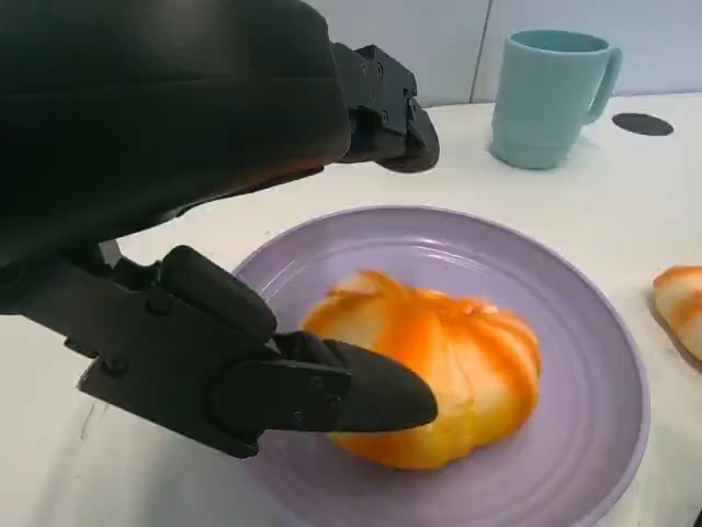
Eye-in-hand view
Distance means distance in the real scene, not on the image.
Q1. For the log: distance between point (258, 271) and point (645, 323)? A rough figure will do.
A1. ~227 mm

Q2. By what amount is point (680, 267) deeper than point (104, 415)? A rough figure will do.
A2. ~53 mm

Q3. Distance from camera: which is greater, point (653, 104) or point (327, 230)?
A3. point (653, 104)

Q4. If I drew a straight line from point (327, 230) to point (680, 267), how long would it be? A rough figure will do.
A4. ~215 mm

Q5. I'd like to know which is nearer the camera: point (645, 323) or point (629, 469).
A5. point (629, 469)

Q6. Depth estimate for point (258, 271), please. A rough figure will do.
A6. ~248 mm

Q7. Not the pixel distance, the real one: how far is point (629, 469) from point (104, 415)? A rough figure will do.
A7. ~226 mm

